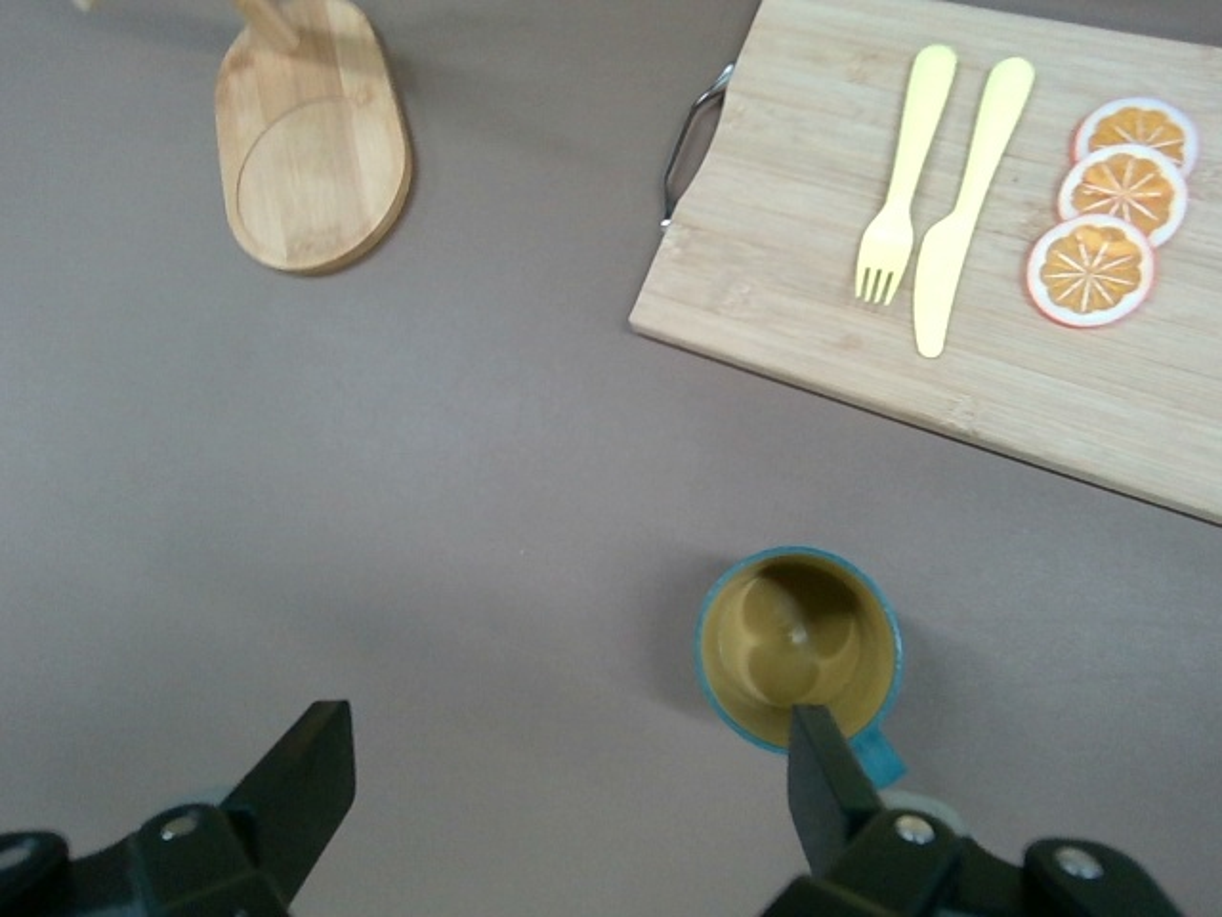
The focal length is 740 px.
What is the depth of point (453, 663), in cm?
42.4
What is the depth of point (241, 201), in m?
0.508
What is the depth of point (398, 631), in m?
0.435
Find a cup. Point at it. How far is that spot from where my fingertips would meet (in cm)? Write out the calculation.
Where the fingertips would meet: pixel (570, 747), depth ~ 16.4 cm
Cup: pixel (802, 650), depth ~ 38.4 cm
Forward = object depth - fingertip depth = 38.4 - 16.4 = 22.0 cm
Right of the fingertips ~ 10.7 cm
Down from the fingertips ~ 3.3 cm
Distance = sqrt(forward**2 + right**2 + down**2) = sqrt(22.0**2 + 10.7**2 + 3.3**2) = 24.7 cm
